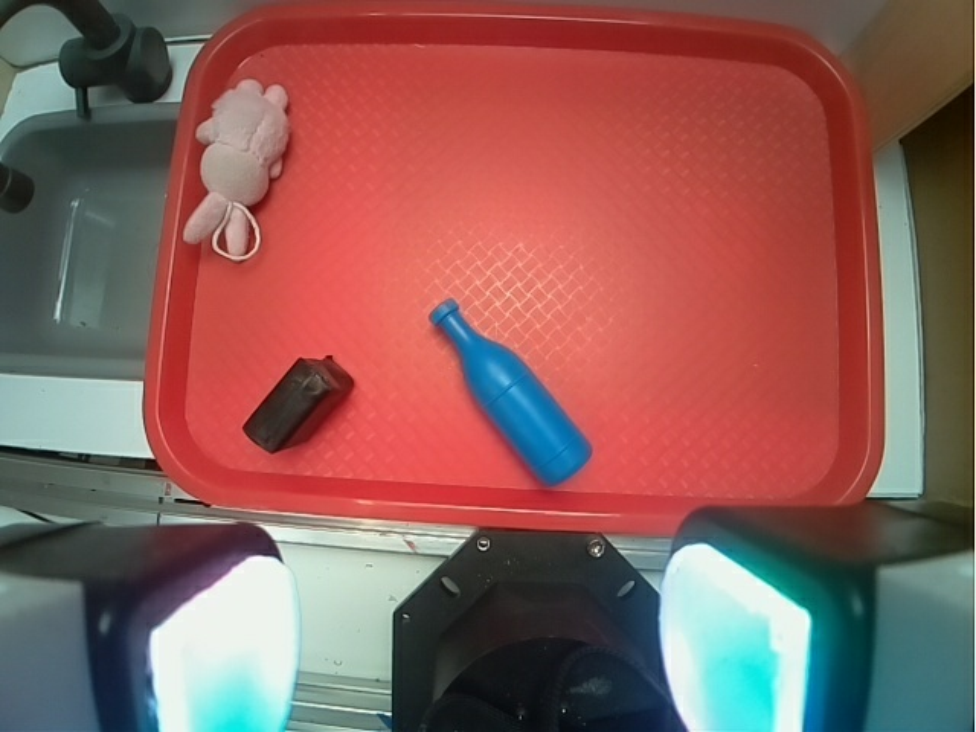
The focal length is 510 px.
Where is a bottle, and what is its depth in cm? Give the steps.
Pixel: (511, 394)
Endpoints: (439, 305), (574, 474)
Size in pixels = sqrt((574 - 439)^2 + (474 - 305)^2) = 216 px
Actual size ≈ 11.8 cm
Distance from the camera = focal length * actual size / size in pixels = 510 * 11.8 / 216 = 27.9 cm
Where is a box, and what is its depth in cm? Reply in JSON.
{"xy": [298, 403], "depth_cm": 25.2}
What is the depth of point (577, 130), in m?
0.306
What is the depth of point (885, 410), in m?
0.275
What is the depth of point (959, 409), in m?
0.272
